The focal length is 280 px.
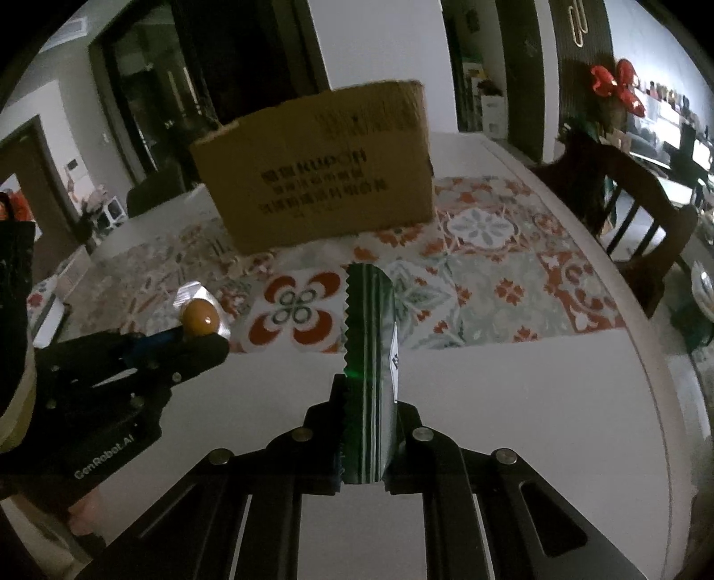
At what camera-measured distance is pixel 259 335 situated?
0.219 metres

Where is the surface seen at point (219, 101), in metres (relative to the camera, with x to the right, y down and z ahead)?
(-0.832, -1.208, 1.113)

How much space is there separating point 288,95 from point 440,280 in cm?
153.8

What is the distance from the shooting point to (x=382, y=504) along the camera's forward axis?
12.0cm

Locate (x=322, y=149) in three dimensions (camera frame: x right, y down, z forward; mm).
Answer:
(-35, -141, 216)

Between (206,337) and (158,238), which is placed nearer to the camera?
(206,337)

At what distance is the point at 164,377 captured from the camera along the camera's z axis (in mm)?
100

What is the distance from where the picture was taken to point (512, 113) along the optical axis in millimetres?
2185

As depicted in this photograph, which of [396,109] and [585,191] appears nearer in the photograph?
[396,109]

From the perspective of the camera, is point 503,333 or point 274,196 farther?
point 274,196

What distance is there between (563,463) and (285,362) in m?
0.200

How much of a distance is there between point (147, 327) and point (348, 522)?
307 mm

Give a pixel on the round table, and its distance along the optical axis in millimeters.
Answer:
(512, 392), 147 millimeters

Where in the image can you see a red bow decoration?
(616, 84)

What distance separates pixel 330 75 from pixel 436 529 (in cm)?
147.1

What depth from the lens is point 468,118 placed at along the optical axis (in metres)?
2.827

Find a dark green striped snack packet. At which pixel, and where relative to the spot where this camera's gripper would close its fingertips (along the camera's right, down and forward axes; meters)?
(370,357), offset (0.001, -0.023, -0.055)

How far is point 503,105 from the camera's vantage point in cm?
226.5

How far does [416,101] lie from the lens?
18.2cm

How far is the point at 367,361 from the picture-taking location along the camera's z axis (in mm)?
74
